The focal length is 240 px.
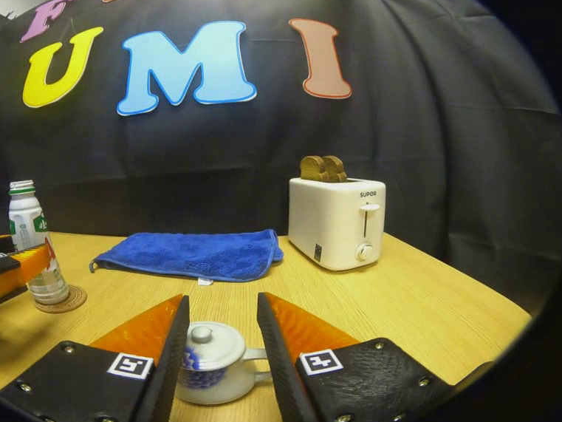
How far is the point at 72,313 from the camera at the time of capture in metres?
0.196

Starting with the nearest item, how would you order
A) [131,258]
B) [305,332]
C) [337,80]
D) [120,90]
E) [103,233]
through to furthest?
[305,332], [131,258], [120,90], [103,233], [337,80]

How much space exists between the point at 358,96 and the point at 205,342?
2.472 feet

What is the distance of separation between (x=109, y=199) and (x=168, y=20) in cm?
65.0

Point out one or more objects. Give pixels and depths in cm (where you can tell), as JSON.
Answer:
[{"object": "wooden table", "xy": [405, 310]}, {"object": "bottle", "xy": [32, 227], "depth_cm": 16.3}, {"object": "folded blue towel", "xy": [190, 253], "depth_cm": 41.4}, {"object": "white teapot", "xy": [213, 363], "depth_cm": 11.2}, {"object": "white toaster", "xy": [337, 225], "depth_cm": 39.1}, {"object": "coaster", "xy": [69, 304], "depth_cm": 20.7}]

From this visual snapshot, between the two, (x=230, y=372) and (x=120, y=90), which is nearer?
(x=230, y=372)

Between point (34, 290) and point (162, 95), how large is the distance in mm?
571

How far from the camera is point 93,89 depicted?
0.417 m

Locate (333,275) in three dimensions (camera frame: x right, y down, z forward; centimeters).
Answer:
(9.9, 12.8, 40.4)

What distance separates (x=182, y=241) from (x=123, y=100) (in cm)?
45.1

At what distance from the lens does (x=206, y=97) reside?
0.512 m

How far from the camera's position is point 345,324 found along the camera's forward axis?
0.260 meters

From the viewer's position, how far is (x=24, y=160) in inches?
15.36

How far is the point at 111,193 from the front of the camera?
51.3cm

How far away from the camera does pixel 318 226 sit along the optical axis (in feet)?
1.410

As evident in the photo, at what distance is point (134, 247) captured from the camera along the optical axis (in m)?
0.430

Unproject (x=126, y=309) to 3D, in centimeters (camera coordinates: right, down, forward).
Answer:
(-19.9, 16.2, 25.0)

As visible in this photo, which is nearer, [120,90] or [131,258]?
[131,258]
